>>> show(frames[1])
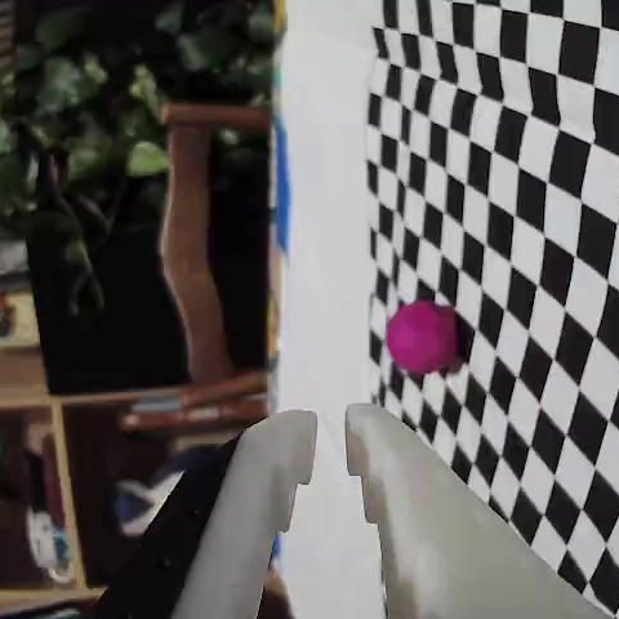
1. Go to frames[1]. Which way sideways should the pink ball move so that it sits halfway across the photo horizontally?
left
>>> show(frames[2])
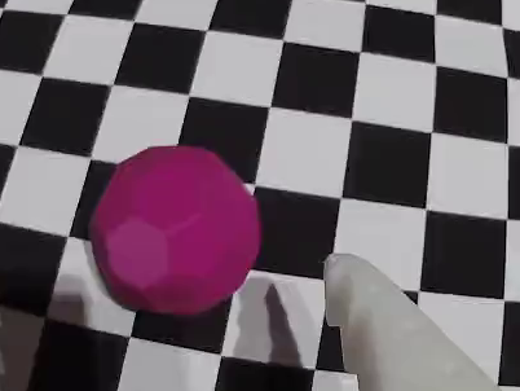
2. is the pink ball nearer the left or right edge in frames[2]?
left
